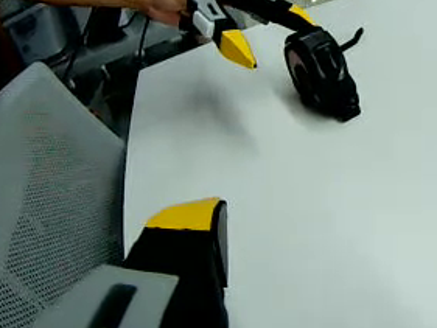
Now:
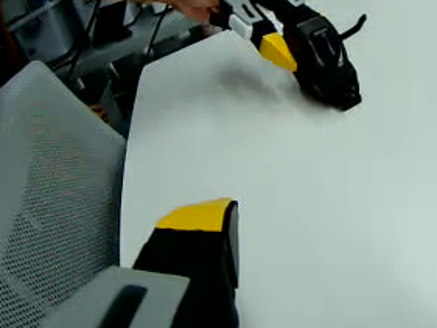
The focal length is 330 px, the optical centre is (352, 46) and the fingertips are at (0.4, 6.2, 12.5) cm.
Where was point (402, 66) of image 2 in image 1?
[398, 79]
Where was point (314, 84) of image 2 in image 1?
[315, 95]
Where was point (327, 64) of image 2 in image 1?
[328, 77]
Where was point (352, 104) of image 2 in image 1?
[351, 115]
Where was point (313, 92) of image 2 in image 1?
[313, 103]
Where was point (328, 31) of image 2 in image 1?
[331, 45]
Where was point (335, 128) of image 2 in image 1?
[333, 138]
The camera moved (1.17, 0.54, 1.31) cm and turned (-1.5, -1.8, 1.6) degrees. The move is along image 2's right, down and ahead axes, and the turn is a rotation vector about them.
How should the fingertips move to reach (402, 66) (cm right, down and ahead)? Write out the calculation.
Same point in image 1: (398, 79)
Lens distortion: small
Without the rotation = (398, 79) rotated by (1.5, 1.8, -1.6) degrees = (409, 69)
Disparity in x = 409 - 402 = 7 px, too small to triangulate
Depth by eye ≈ 38.1 cm
Right of the camera = (x - centre x) × depth / focal length = (402 - 352) × 38.1 / 330 = 5.8 cm
Down from the camera = (y - centre y) × depth / focal length = (66 - 46) × 38.1 / 330 = 2.3 cm
From the fingertips = (right, down, depth) - fingertips = (5.8, 2.3, 38.1) - (0.4, 6.2, 12.5) = (5.4, -3.9, 25.6) cm
Between the fingers? no
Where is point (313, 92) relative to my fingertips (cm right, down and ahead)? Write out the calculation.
Same point in image 1: (313, 103)
Lens distortion: small
Without the rotation = (313, 103) rotated by (1.5, 1.8, -1.6) degrees = (325, 95)
Disparity in x = 325 - 313 = 12 px
Pixels from centre = 325 - 352 = -27 px
Depth = (focal length × move right - pixels from centre × move ahead) / disparity = (330 × 1.17 - (-27) × 1.31) / 12 = (386.1 - (-35.37)) / 12 = 421.47 / 12 = 35.1 cm
Right of the camera = (x - centre x) × depth / focal length = (313 - 352) × 35.1 / 330 = -4.1 cm
Down from the camera = (y - centre y) × depth / focal length = (92 - 46) × 35.1 / 330 = 4.9 cm
From the fingertips = (right, down, depth) - fingertips = (-4.1, 4.9, 35.1) - (0.4, 6.2, 12.5) = (-4.5, -1.3, 22.6) cm
Between the fingers? no
